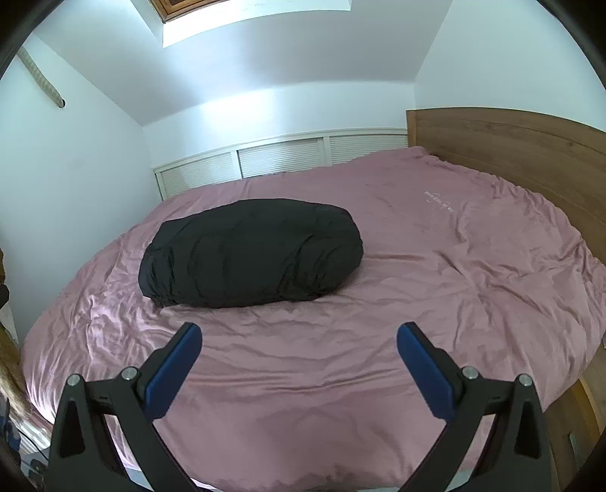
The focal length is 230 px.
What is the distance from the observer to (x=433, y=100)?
1.28m

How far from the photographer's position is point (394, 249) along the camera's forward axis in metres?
0.59

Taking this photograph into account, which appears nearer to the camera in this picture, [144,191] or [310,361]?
[310,361]

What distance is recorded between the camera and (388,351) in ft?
1.09

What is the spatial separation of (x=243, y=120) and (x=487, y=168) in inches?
64.07

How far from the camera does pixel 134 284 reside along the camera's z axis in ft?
1.88

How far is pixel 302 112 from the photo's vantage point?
145.8 cm

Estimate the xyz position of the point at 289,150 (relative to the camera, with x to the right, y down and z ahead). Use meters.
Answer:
(-0.068, -0.781, 1.620)

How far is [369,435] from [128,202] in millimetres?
1657

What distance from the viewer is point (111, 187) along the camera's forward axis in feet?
3.37

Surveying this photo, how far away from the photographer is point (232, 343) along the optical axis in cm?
38.7

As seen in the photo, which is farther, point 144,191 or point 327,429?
point 144,191

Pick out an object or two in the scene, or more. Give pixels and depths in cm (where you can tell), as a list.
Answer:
- wooden headboard (511, 151)
- cover (378, 359): 32.2 cm

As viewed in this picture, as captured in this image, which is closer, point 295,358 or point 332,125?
point 295,358

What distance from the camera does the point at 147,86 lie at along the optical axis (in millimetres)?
1016

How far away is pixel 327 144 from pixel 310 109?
292mm

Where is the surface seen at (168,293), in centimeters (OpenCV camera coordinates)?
(-29.4, 8.7, 46.4)

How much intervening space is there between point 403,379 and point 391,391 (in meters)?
0.03
